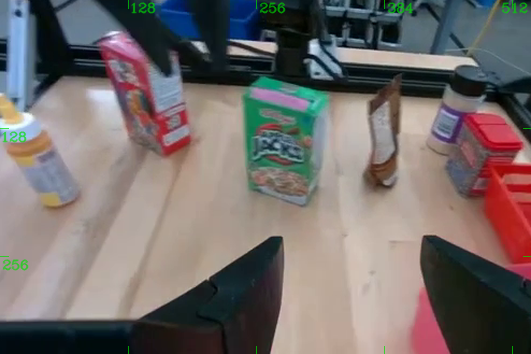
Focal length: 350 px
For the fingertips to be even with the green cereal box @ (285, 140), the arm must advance 9.3 inches.
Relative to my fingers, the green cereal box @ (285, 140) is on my left.
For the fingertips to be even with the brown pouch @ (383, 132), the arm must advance 10.8 inches.
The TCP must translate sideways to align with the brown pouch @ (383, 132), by 2.3 inches right.
